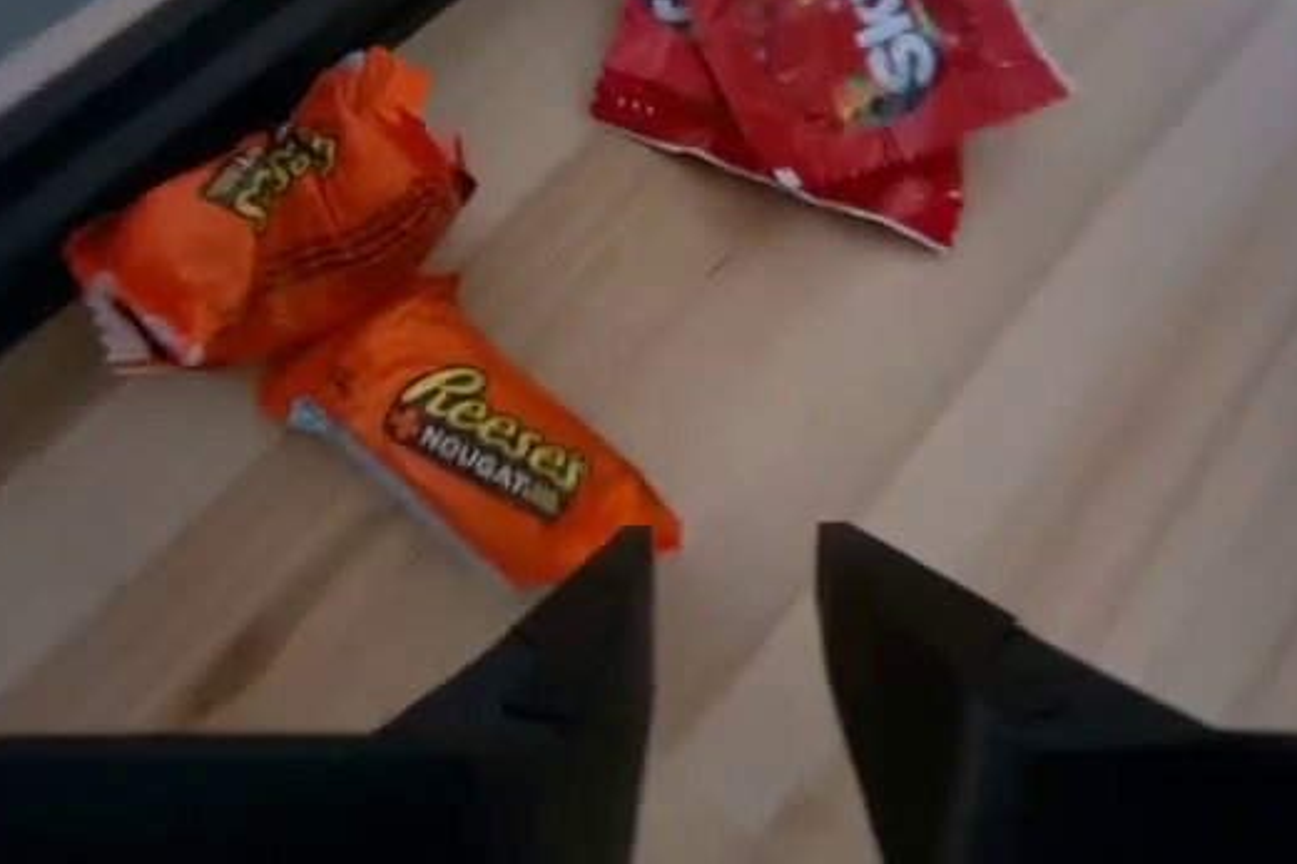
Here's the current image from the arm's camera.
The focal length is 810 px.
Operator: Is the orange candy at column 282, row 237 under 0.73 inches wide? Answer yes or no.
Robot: no
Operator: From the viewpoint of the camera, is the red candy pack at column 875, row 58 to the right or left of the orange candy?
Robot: right
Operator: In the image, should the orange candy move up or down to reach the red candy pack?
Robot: up
